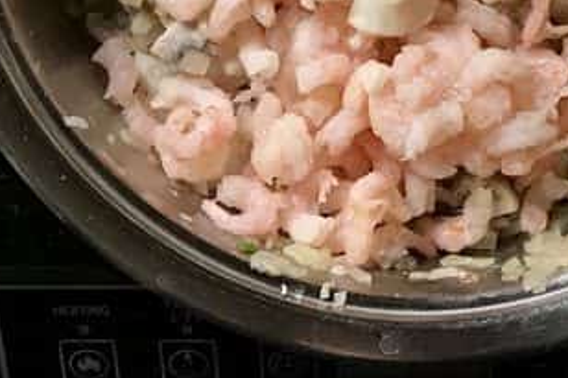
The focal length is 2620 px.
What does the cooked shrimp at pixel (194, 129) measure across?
0.022m

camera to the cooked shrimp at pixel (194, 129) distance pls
0.744m

